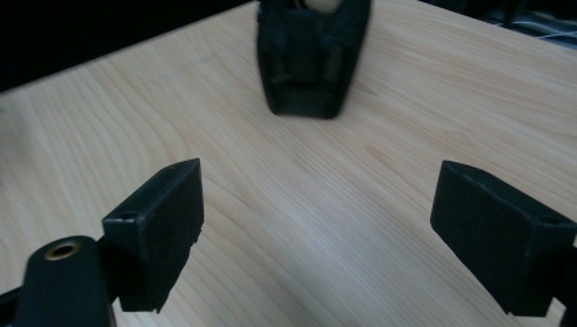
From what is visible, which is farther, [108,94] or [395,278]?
[108,94]

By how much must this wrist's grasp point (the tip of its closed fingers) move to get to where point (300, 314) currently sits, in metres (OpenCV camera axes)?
(-0.003, 0.065, 0.031)

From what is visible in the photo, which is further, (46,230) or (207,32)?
(207,32)

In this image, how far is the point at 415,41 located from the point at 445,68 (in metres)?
0.054

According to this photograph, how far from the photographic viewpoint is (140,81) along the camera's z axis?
0.911 ft

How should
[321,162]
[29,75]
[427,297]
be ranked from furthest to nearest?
[29,75]
[321,162]
[427,297]

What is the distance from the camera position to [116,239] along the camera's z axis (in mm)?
62

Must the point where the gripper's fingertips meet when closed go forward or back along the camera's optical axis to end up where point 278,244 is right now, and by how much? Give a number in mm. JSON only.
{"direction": "forward", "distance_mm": 54}

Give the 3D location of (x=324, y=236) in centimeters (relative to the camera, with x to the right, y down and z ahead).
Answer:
(2.1, 4.1, 16.9)

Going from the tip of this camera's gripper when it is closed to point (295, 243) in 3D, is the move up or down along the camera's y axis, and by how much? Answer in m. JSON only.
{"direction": "down", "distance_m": 0.036}

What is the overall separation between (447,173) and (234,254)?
11.8 centimetres

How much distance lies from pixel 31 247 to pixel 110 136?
0.092 m

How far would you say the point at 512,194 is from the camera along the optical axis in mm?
72

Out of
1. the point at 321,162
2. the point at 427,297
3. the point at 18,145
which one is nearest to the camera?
the point at 427,297

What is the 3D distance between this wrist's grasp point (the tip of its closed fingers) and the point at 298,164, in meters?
0.093

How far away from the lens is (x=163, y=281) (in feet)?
0.234

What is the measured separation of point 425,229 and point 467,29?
268 mm

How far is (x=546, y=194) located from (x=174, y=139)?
9.97 inches

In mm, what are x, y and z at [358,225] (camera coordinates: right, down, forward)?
(42, 36, 173)

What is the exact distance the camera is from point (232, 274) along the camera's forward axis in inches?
6.16

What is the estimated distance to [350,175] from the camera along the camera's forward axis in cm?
19.7

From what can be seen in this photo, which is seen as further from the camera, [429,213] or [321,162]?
[321,162]

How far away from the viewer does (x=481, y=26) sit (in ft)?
1.069

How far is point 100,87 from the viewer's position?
0.273m

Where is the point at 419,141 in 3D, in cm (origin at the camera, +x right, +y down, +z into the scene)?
(9.7, -1.7, 21.6)

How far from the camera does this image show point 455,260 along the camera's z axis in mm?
157

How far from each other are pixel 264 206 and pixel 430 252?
3.85 inches
